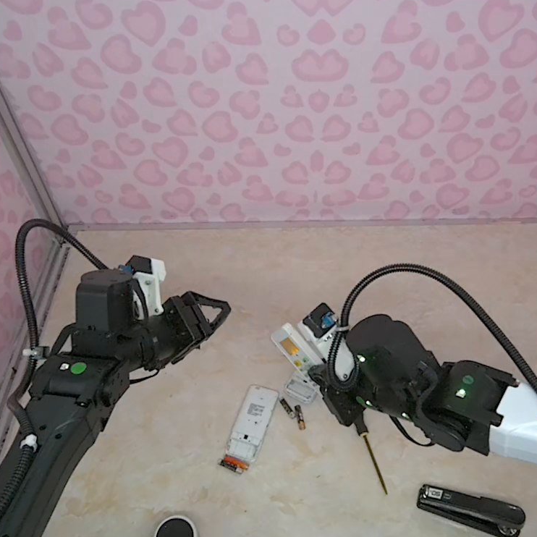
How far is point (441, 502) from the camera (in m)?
0.813
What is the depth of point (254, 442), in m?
0.895
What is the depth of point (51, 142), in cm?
108.5
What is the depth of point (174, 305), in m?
0.681
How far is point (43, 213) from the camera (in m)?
1.185
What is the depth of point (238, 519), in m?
0.834
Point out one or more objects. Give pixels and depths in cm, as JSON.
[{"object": "white remote control", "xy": [256, 411], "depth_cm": 92.7}, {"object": "black stapler", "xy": [503, 519], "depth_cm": 79.4}]
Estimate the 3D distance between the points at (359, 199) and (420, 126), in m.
0.214
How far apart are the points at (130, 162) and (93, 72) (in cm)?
20.3
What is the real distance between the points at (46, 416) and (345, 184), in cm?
82.0
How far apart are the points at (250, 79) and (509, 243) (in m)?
0.667
